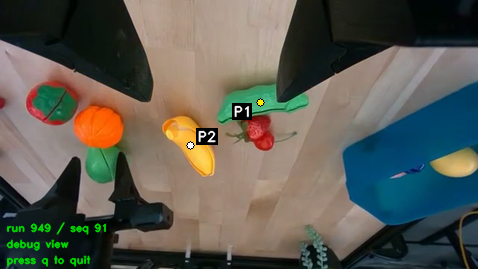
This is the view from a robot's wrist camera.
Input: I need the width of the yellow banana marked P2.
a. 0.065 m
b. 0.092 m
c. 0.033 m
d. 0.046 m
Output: c.
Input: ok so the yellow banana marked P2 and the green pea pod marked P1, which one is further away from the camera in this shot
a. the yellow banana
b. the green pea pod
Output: a.
